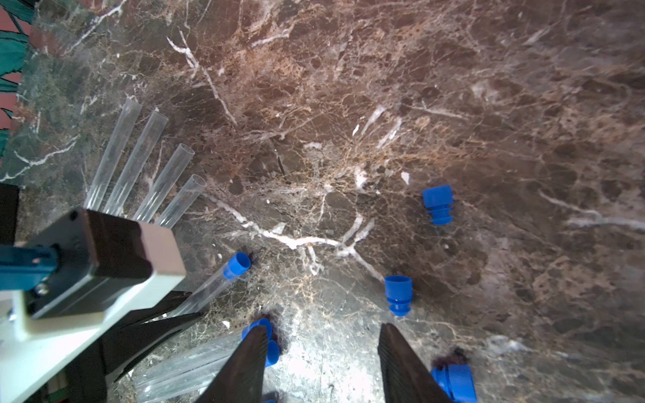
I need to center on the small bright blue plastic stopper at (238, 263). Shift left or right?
Left
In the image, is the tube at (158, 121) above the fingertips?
Yes
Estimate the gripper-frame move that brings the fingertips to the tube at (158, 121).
188 mm to the left, 55 mm up, 210 mm forward
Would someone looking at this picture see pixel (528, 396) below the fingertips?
Yes
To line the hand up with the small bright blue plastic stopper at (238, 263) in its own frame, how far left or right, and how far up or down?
66 mm to the left, 32 mm down
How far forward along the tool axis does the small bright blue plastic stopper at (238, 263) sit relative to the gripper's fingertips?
Approximately 81 mm
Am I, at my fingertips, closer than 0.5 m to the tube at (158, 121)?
Yes
